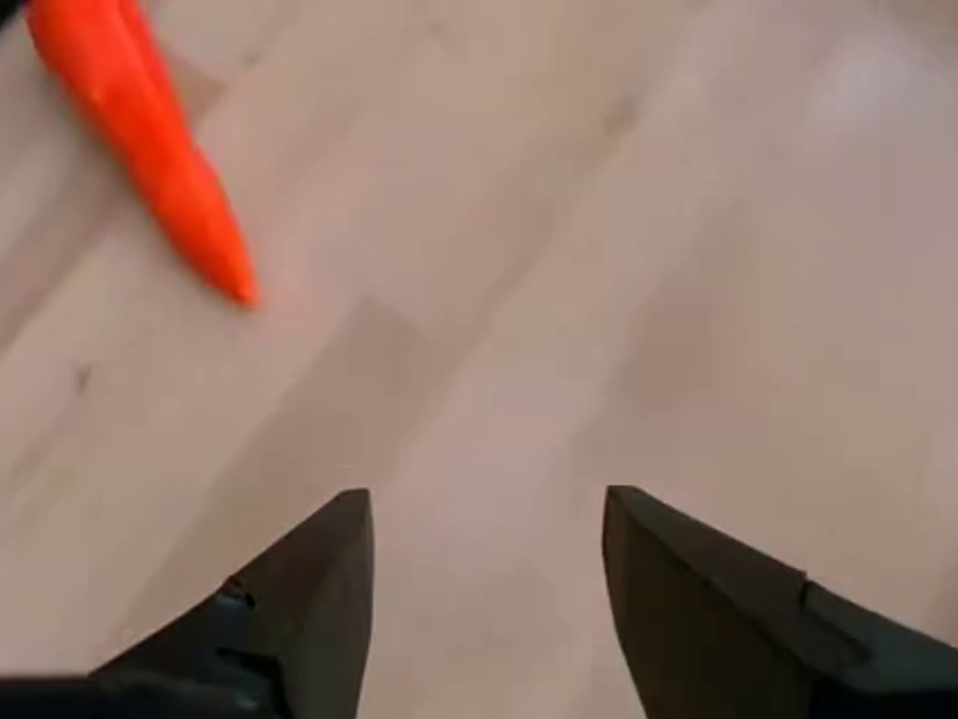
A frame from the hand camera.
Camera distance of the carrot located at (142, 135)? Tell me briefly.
26.7 cm or so.
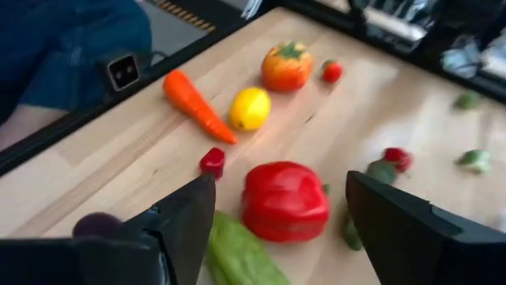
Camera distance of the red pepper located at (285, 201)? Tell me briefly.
23.7 cm or so.
